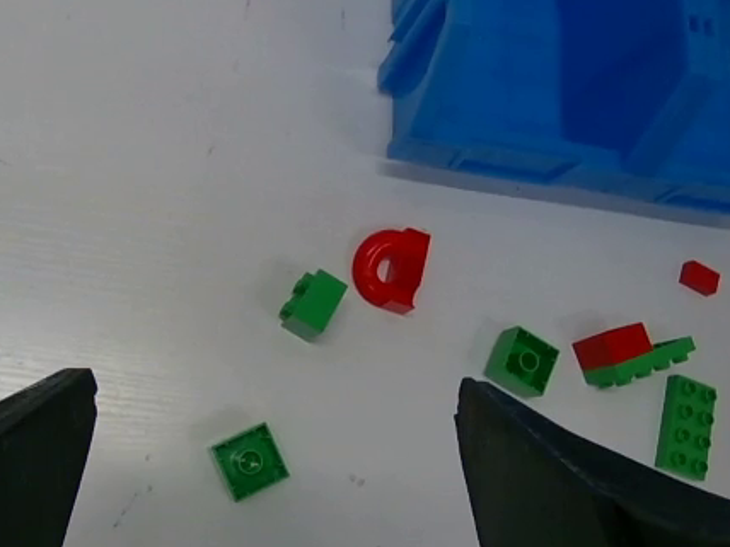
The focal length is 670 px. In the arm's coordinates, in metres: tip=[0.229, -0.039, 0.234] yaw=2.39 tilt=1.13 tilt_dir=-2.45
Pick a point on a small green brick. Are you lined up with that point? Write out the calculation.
Small green brick: pixel (311, 307)
Where the gripper would land if lowered vertically: (181, 439)
Error right in the picture ≈ 0.063 m
Error up in the picture ≈ 0.070 m
Picture right, in the arm's axes = (cos(yaw), sin(yaw)) = (cos(2.39), sin(2.39)) = (-0.731, 0.683)
Picture up, in the arm's axes = (-sin(yaw), cos(yaw)) = (-0.683, -0.731)
Move = error right · picture right + error up · picture up = 0.063 · (-0.731, 0.683) + 0.070 · (-0.683, -0.731) = (-0.094, -0.008) m
Target = tip + move = (0.229, -0.039) + (-0.094, -0.008) = (0.135, -0.047) m
Distance to move = √((-0.094)² + (-0.008)²) = 0.094 m
Lined up (within 0.02 m)? 0.094 ≥ 0.02, so no
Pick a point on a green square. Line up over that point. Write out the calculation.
Green square: pixel (251, 462)
Where the gripper would land if lowered vertically: (181, 439)
Error right in the picture ≈ 0.036 m
Error up in the picture ≈ -0.012 m
Picture right, in the arm's axes = (cos(yaw), sin(yaw)) = (cos(2.39), sin(2.39)) = (-0.731, 0.683)
Picture up, in the arm's axes = (-sin(yaw), cos(yaw)) = (-0.683, -0.731)
Move = error right · picture right + error up · picture up = 0.036 · (-0.731, 0.683) + (-0.012) · (-0.683, -0.731) = (-0.018, 0.033) m
Target = tip + move = (0.229, -0.039) + (-0.018, 0.033) = (0.211, -0.006) m
Distance to move = √((-0.018)² + 0.033²) = 0.038 m
Lined up before moving (within 0.02 m)? 0.038 ≥ 0.02, so no
